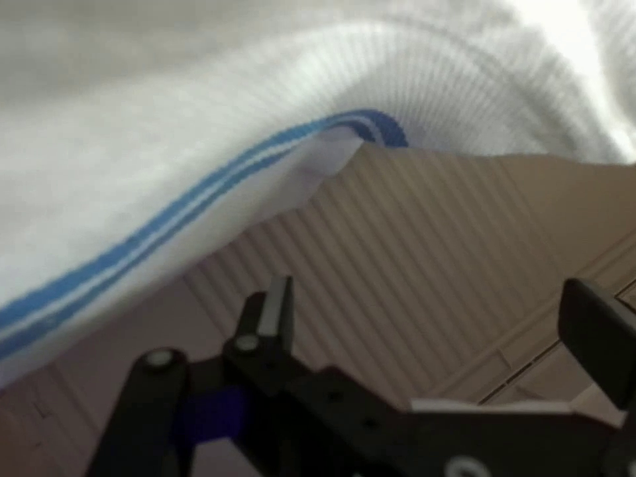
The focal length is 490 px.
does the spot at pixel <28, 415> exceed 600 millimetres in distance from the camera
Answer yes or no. No
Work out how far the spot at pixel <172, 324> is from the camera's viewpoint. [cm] About 30.8 centimetres
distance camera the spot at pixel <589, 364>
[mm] About 142 millimetres
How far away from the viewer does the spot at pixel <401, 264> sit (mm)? About 322 millimetres
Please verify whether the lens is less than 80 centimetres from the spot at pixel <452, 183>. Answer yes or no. Yes
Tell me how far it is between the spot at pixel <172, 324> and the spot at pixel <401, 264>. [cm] About 15.2 centimetres
